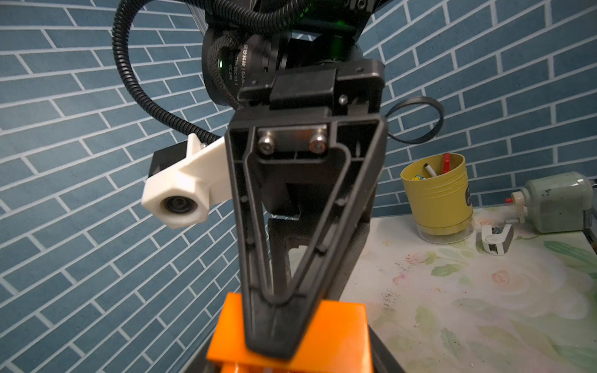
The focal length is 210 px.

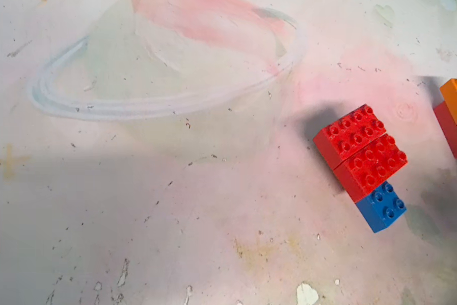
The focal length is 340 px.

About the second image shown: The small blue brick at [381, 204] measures 3 centimetres across.
